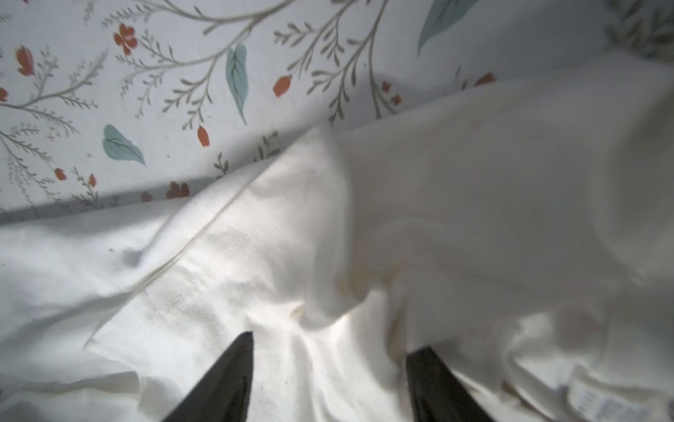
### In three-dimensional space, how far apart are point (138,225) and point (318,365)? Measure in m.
0.122 metres

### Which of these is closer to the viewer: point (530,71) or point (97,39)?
point (530,71)

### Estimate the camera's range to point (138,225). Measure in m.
0.138 metres

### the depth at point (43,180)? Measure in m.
0.159 metres

